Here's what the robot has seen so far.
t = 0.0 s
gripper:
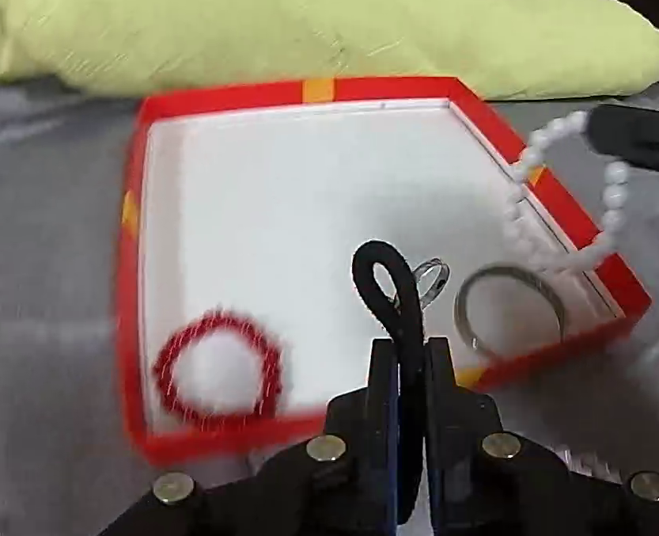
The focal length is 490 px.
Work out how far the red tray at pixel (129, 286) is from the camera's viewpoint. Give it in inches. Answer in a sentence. It's about 9.3 inches away.
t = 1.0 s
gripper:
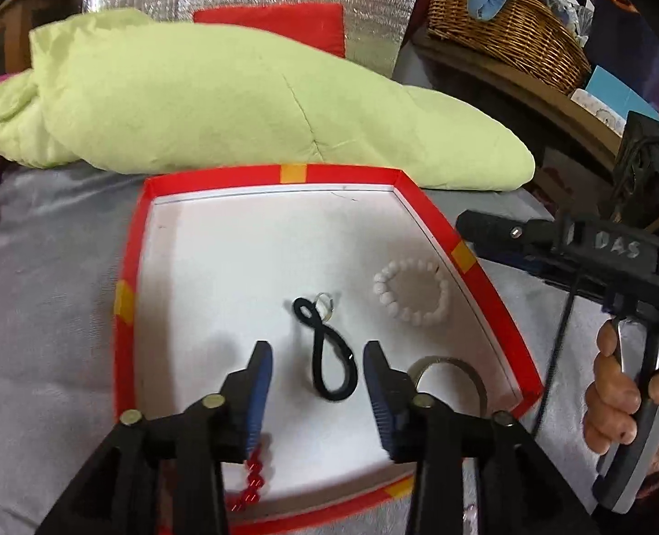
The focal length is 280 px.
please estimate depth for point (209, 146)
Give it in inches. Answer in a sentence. I'd estimate 9.1 inches.
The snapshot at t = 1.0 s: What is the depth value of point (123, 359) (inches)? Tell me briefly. Looks like 4.7 inches.
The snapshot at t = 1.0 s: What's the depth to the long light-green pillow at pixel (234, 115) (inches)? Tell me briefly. Looks like 8.7 inches.
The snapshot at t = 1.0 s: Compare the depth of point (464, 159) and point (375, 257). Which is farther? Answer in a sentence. Point (464, 159) lies farther out.
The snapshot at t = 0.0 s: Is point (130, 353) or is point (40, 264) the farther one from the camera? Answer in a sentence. Point (40, 264) lies farther out.
